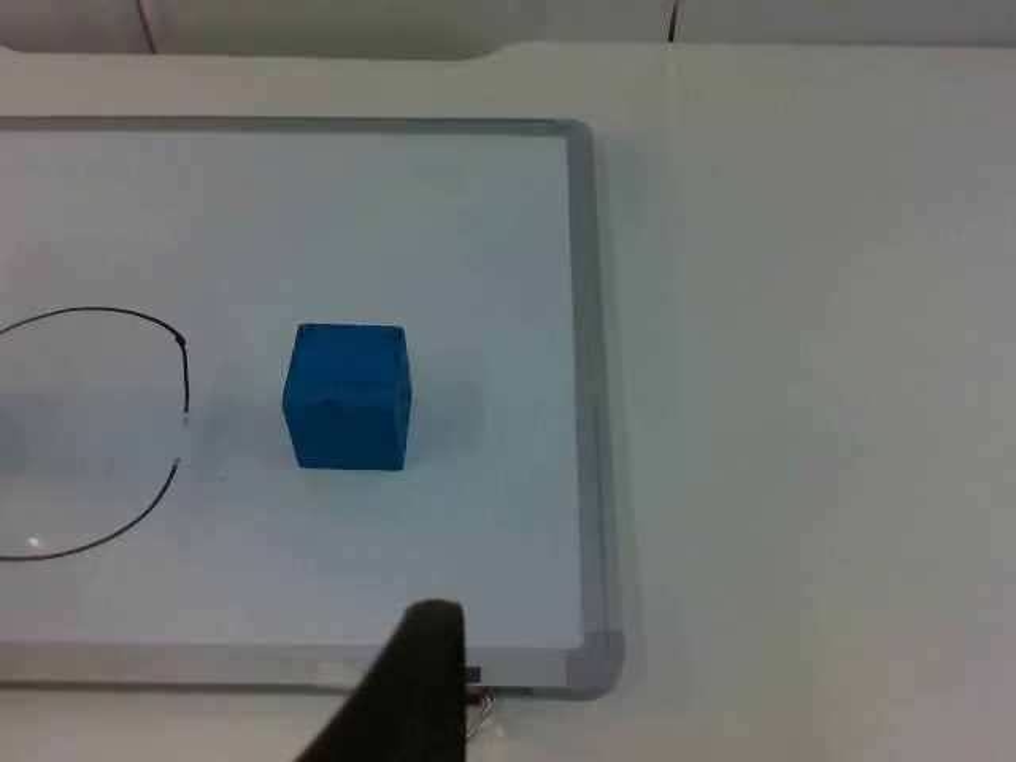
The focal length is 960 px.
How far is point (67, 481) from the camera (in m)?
0.458
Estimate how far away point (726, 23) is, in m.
0.720
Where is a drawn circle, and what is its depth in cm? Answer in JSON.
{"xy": [92, 377], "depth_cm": 50.0}
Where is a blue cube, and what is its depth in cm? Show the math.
Position in the image: (346, 396)
Edge pixels: (346, 326), (346, 469)
Size in the image = 469 − 326 = 143 px
Physical size ≈ 6.7 cm
Depth = focal length × physical size / size in the image = 960 × 6.7 / 143 = 45.0 cm
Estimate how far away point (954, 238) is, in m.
0.565
